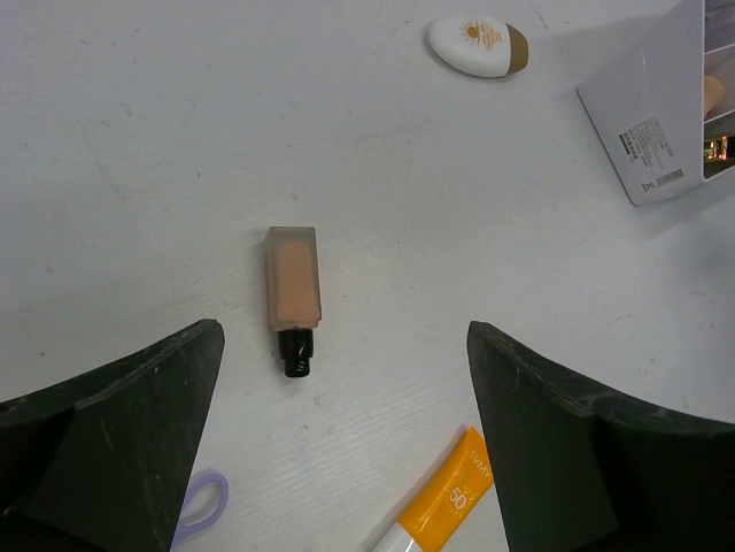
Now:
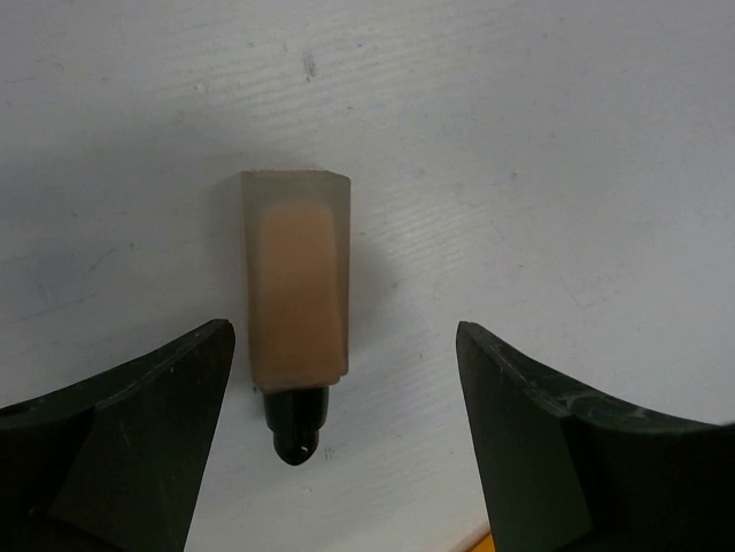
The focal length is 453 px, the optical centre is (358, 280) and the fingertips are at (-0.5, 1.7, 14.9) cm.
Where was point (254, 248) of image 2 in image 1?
[274, 260]
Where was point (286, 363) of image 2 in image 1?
[290, 311]
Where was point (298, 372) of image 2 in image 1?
[296, 317]
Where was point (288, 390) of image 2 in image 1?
[291, 329]
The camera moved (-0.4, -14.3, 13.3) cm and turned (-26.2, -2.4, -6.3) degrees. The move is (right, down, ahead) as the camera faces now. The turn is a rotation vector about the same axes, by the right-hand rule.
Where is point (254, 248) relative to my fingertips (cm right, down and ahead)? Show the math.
Same point in image 1: (274, 260)
Lens distortion: small
With the camera's turn undone = (274, 260) rotated by (26.2, 2.4, 6.3) degrees = (299, 23)
Parallax in y = 23 − 248 = -225 px
Pixels from centre = 23 − 280 = -257 px
Depth = (focal length × move down − pixels from centre × move ahead) ÷ parallax = (453 × (-14.3) − (-257) × 13.3) ÷ (-225) = (-6477.9 − (-3418.1)) ÷ (-225) = -3059.8 ÷ (-225) = 13.6 cm
Right of the camera = (x − centre x) × depth ÷ focal length = (254 − 358) × 13.6 ÷ 453 = -3.1 cm
Down from the camera = (y − centre y) × depth ÷ focal length = (248 − 280) × 13.6 ÷ 453 = -1.0 cm
From the fingertips = (right, down, depth) − fingertips = (-3.1, -1.0, 13.6) − (-0.5, 1.7, 14.9) = (-2.6, -2.7, -1.3) cm
Is that point where the fingertips would close? no
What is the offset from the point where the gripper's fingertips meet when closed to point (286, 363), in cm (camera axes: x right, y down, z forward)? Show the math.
Same point in image 1: (290, 311)
Lens distortion: small
With the camera's turn undone = (290, 311) rotated by (26.2, 2.4, 6.3) degrees = (314, 88)
Parallax in y = 88 − 363 = -275 px
Pixels from centre = 88 − 280 = -192 px
Depth = (focal length × move down − pixels from centre × move ahead) ÷ parallax = (453 × (-14.3) − (-192) × 13.3) ÷ (-275) = (-6477.9 − (-2553.6)) ÷ (-275) = -3924.3 ÷ (-275) = 14.3 cm
Right of the camera = (x − centre x) × depth ÷ focal length = (286 − 358) × 14.3 ÷ 453 = -2.3 cm
Down from the camera = (y − centre y) × depth ÷ focal length = (363 − 280) × 14.3 ÷ 453 = 2.6 cm
From the fingertips = (right, down, depth) − fingertips = (-2.3, 2.6, 14.3) − (-0.5, 1.7, 14.9) = (-1.8, 0.9, -0.6) cm
Is that point where the fingertips would close? yes
